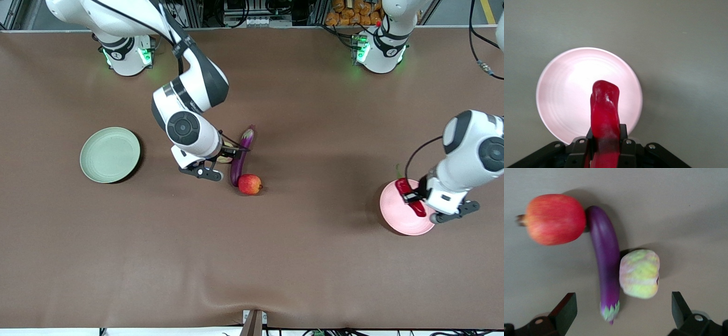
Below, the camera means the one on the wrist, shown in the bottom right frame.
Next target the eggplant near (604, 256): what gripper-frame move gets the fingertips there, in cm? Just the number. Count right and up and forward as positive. -3.6, 1.7, 9.5
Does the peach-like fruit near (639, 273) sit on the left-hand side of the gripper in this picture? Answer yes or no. No
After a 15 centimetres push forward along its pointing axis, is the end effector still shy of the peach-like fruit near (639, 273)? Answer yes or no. No
